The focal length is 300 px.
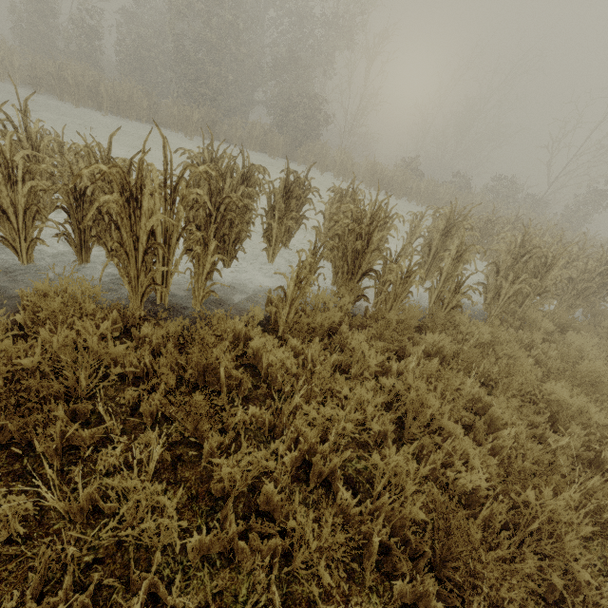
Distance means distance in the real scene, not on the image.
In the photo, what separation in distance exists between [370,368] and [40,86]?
23.0 metres

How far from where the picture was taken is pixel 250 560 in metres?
1.92

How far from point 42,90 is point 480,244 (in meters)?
23.9

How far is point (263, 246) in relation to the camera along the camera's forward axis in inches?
277

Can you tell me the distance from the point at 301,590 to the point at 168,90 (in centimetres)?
3153

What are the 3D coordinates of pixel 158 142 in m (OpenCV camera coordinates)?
(-6.93, -7.65, 14.44)

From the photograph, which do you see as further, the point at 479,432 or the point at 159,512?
the point at 479,432

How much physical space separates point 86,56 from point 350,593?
97.8 ft

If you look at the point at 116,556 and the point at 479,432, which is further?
the point at 479,432

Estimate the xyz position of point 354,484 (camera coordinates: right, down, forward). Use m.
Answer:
(0.45, 1.60, 2.68)

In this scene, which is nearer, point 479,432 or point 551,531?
point 551,531

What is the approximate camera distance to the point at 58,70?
15.7 m

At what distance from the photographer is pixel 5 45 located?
16.9 meters

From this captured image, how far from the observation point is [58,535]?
74.3 inches

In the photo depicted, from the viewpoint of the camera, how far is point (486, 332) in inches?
191

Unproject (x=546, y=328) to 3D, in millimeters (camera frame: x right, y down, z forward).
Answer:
(4816, 481, 6031)

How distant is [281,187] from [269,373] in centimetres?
391

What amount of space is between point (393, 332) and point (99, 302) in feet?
12.7

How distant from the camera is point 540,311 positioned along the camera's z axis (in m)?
5.93

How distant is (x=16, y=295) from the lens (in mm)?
3545

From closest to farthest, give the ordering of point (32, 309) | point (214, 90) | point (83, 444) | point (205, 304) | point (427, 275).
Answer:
point (83, 444)
point (32, 309)
point (205, 304)
point (427, 275)
point (214, 90)

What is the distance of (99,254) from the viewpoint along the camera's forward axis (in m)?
4.91

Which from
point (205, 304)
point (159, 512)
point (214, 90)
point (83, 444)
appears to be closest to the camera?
point (159, 512)
